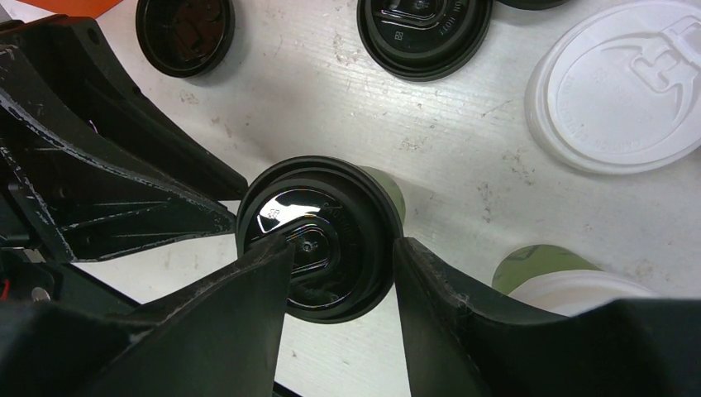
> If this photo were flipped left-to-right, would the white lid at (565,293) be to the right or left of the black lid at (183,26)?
left
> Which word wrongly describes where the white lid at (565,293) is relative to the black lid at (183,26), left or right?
left
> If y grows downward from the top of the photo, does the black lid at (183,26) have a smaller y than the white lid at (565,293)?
yes
